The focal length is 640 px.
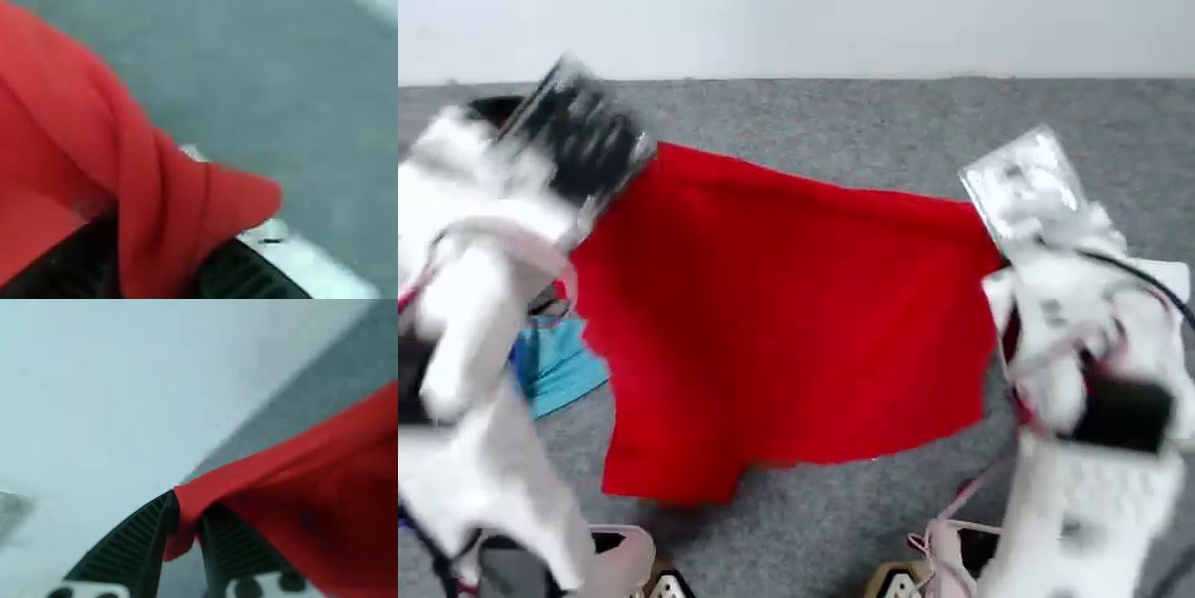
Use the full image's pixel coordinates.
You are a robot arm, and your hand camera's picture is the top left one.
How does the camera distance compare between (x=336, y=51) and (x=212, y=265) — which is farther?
(x=336, y=51)

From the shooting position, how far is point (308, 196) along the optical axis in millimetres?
405

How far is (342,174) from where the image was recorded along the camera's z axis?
1.389 ft

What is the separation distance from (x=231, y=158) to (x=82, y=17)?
12.1cm

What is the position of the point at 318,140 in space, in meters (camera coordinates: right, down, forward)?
(0.078, -0.006, 0.421)

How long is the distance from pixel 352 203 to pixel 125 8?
0.627 feet

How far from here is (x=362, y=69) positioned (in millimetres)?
459

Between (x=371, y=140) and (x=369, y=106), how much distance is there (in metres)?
0.025

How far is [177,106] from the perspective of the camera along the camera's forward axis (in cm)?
37.5

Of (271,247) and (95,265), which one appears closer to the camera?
(95,265)

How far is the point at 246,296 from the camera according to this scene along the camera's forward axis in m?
0.106

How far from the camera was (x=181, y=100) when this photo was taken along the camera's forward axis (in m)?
0.377

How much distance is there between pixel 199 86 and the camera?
38.7 centimetres

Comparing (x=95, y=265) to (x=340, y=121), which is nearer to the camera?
(x=95, y=265)

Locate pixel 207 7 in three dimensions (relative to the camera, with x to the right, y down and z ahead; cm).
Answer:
(0.5, -9.1, 40.8)

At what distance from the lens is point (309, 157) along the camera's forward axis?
0.414m

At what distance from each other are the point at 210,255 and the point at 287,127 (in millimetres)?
298
